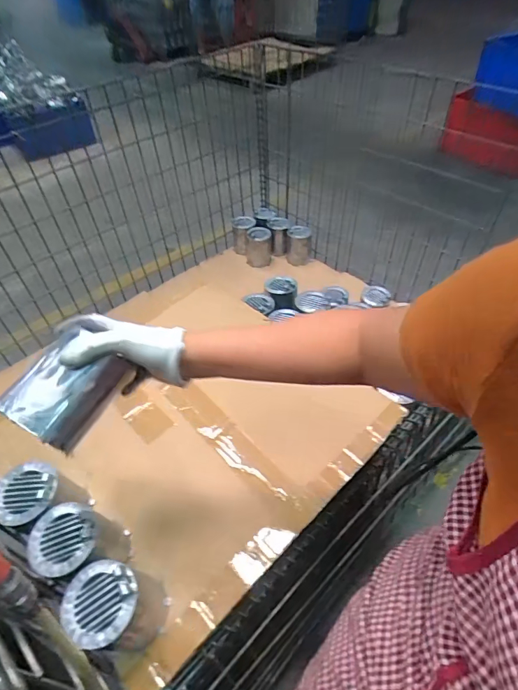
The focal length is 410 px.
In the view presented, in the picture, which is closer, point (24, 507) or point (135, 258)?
point (24, 507)

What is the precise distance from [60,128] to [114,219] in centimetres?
27.2

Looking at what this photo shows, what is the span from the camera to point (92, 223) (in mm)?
1172

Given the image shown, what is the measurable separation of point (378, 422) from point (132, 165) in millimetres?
984

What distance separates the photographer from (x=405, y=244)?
1.422 metres

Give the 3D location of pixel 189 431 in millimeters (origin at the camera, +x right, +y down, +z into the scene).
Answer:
(-123, 153, 714)

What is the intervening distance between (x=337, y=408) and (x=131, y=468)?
367 millimetres

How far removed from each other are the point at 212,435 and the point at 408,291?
2.939ft

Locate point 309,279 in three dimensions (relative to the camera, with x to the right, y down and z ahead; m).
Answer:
(0.180, -0.235, 1.459)

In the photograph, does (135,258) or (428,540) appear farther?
(135,258)

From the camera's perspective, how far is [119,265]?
1.296m

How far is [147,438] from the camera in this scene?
715 mm

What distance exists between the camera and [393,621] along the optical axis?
0.388 metres

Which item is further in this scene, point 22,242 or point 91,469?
point 22,242

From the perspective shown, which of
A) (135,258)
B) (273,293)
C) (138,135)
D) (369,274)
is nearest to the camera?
(273,293)

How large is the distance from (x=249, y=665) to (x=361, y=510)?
1.071 ft

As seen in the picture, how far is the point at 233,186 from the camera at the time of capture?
1469 mm

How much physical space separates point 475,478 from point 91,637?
1.415 ft

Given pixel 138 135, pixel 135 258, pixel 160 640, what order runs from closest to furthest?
pixel 160 640 < pixel 138 135 < pixel 135 258

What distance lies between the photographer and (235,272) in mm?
1461

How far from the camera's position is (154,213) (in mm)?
1297

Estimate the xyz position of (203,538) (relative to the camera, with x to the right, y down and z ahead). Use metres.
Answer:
(-0.082, 0.287, 0.596)

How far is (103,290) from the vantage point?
1.291 meters
